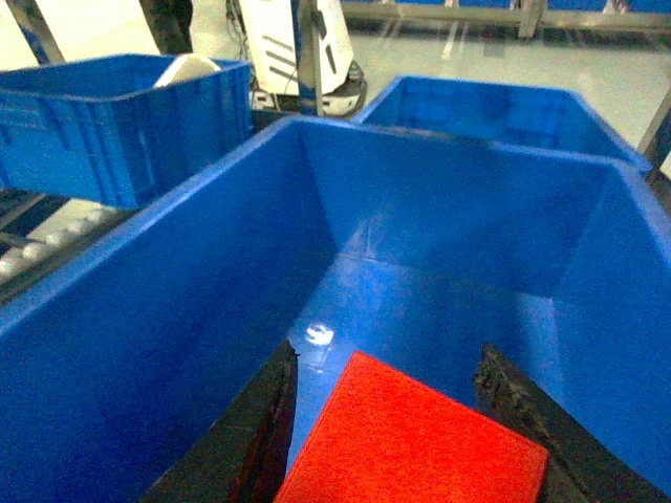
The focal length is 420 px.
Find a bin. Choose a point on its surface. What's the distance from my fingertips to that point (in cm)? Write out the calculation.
Where the fingertips would meet: pixel (382, 356), depth ≈ 10.1 cm
Bin: pixel (541, 117), depth ≈ 77.6 cm
Forward = object depth − fingertip depth = 77.6 − 10.1 = 67.5 cm
Right of the fingertips ≈ 35.2 cm
Down from the fingertips ≈ -28.8 cm
Straight-line distance = √(forward² + right² + down²) = √(67.5² + 35.2² + (-28.8)²) = 81.4 cm
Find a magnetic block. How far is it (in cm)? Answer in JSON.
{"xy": [390, 439], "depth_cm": 7.1}
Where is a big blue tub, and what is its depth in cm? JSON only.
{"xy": [404, 248], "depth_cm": 51.7}
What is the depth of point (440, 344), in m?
0.434
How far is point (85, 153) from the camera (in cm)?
60.1
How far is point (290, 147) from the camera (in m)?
0.466
